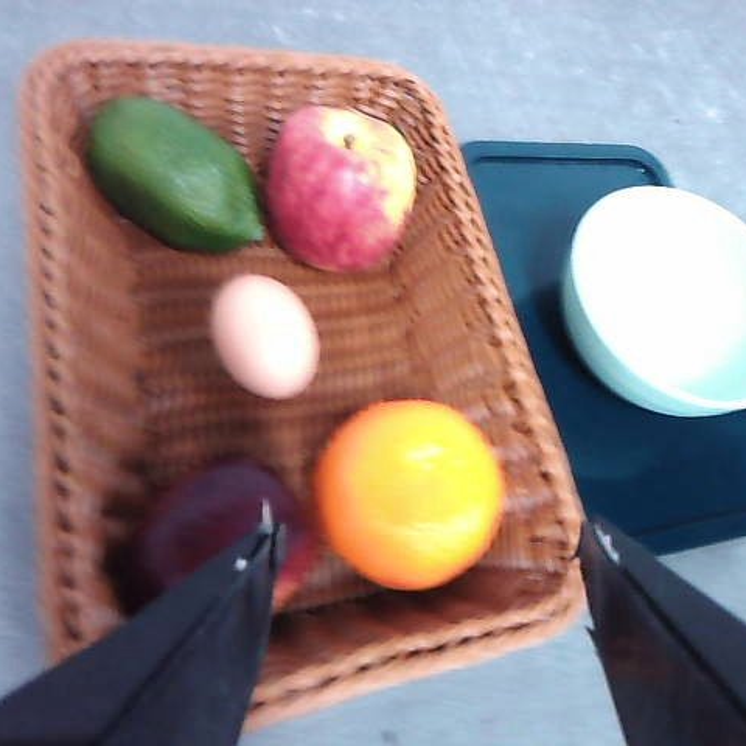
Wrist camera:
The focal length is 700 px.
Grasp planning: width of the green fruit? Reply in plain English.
The estimated width of the green fruit is 2.1 inches.

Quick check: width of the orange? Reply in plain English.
The physical width of the orange comes out to 3.0 inches.

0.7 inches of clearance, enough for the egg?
Nope.

